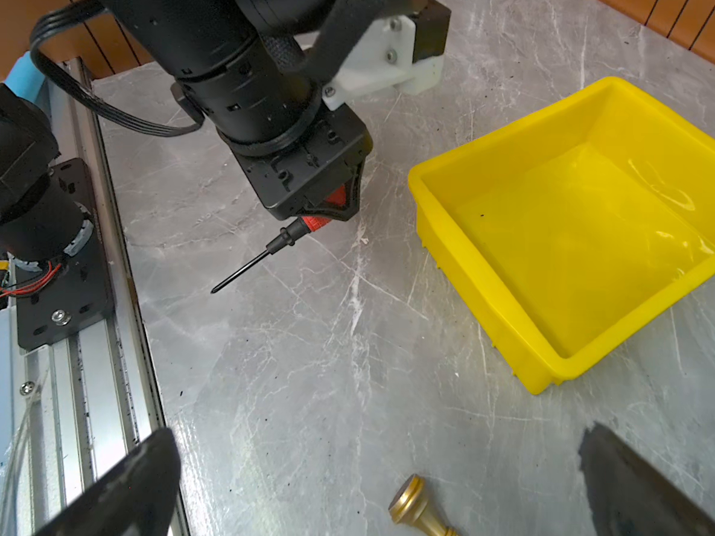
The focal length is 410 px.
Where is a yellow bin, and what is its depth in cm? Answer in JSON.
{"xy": [584, 213], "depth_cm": 39.0}
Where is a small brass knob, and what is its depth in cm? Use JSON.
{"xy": [411, 509], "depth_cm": 24.0}
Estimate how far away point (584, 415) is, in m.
0.288
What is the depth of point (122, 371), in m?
0.325
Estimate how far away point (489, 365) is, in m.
0.310
